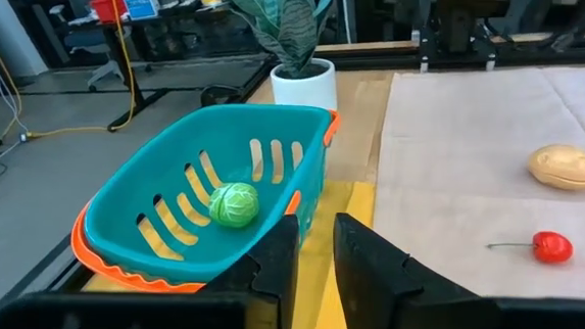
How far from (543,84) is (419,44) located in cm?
22.7

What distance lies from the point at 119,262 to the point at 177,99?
2917mm

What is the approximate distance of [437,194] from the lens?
0.342 metres

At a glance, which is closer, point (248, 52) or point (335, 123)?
point (335, 123)

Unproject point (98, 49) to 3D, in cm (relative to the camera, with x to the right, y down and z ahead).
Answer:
(-206.0, -121.8, 346.2)

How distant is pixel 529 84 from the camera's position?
1.666 ft

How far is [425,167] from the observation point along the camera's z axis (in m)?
0.383

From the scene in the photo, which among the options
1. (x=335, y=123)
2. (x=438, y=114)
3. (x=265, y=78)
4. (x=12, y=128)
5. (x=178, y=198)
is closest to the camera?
(x=335, y=123)

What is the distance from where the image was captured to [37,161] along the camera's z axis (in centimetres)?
234.0

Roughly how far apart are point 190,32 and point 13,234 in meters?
2.548

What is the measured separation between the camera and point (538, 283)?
0.248 metres

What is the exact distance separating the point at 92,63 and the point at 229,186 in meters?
4.226

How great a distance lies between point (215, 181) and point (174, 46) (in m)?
3.668

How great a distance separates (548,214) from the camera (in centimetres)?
30.1

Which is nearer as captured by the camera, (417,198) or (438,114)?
(417,198)

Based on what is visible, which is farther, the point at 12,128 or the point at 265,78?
the point at 12,128

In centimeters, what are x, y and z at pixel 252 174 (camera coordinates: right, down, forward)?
(-4.9, 1.2, 40.6)

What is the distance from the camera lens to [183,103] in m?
2.807

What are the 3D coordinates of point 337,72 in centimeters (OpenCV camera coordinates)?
(9.0, -18.5, 66.8)

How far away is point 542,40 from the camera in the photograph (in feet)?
1.876

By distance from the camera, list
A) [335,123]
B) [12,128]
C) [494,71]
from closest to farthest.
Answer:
[335,123], [494,71], [12,128]

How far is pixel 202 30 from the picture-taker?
3486 mm

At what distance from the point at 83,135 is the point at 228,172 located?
272.6 cm
